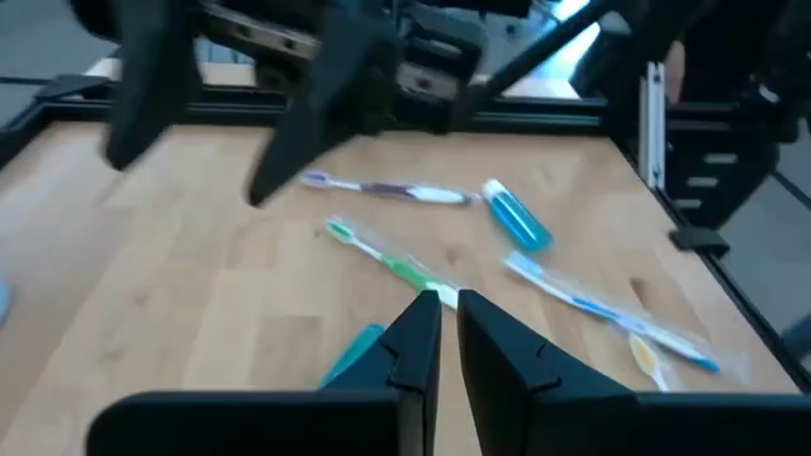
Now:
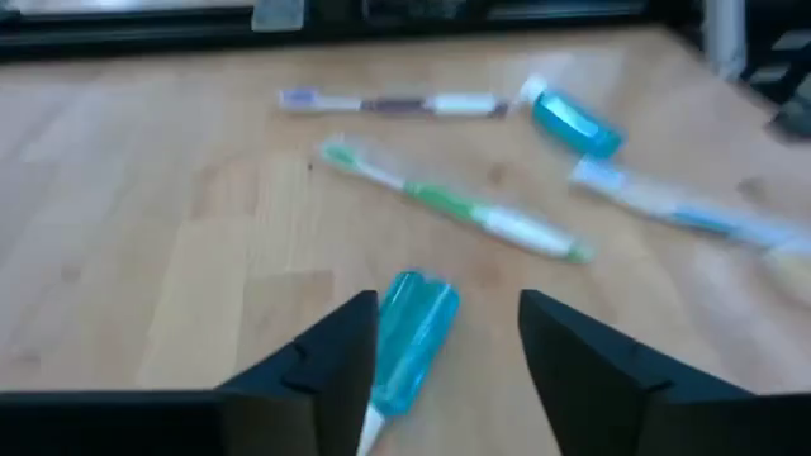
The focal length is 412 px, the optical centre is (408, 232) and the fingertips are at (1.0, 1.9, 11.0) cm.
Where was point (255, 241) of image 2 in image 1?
[270, 289]
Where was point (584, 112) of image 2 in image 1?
[527, 211]
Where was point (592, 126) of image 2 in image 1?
[529, 224]
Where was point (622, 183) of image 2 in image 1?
[541, 272]
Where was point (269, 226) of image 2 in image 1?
[281, 278]
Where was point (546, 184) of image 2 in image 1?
[487, 267]
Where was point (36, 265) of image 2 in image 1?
[115, 290]
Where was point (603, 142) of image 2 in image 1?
[535, 238]
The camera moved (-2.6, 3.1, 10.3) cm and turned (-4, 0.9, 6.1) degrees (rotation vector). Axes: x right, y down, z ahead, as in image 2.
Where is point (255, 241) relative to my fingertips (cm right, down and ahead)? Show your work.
In image 1: (270, 289)
Lens distortion: small
Without the rotation = (270, 289) rotated by (4, -0.9, -6.1) degrees = (269, 275)
Parallax in y = 275 - 241 = 34 px
Pixels from centre = 275 - 232 = 43 px
Depth = (focal length * move down - pixels from centre * move ahead) / parallax = (412 * 3.1 - 43 * 10.3) / 34 = (1277.2 - 442.9) / 34 = 834.3 / 34 = 24.5 cm
Right of the camera = (x - centre x) * depth / focal length = (255 - 408) * 24.5 / 412 = -9.1 cm
Down from the camera = (y - centre y) * depth / focal length = (241 - 232) * 24.5 / 412 = 0.5 cm
Offset = (right, down, depth) - fingertips = (-9.1, 0.5, 24.5) - (1.0, 1.9, 11.0) = (-10.1, -1.4, 13.5) cm
Between the fingers? no
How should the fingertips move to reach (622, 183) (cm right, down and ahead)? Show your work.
In image 1: (541, 272)
Lens distortion: small
Without the rotation = (541, 272) rotated by (4, -0.9, -6.1) degrees = (535, 229)
Parallax in x = 535 - 622 = -87 px
Pixels from centre = 535 - 408 = 127 px
Depth = (focal length * move right - pixels from centre * move ahead) / parallax = (412 * (-2.6) - 127 * 10.3) / (-87) = (-1071.2 - 1308.1) / (-87) = -2379.3 / (-87) = 27.3 cm
Right of the camera = (x - centre x) * depth / focal length = (622 - 408) * 27.3 / 412 = 14.2 cm
Down from the camera = (y - centre y) * depth / focal length = (183 - 232) * 27.3 / 412 = -3.2 cm
Offset = (right, down, depth) - fingertips = (14.2, -3.2, 27.3) - (1.0, 1.9, 11.0) = (13.2, -5.1, 16.3) cm
Between the fingers? no
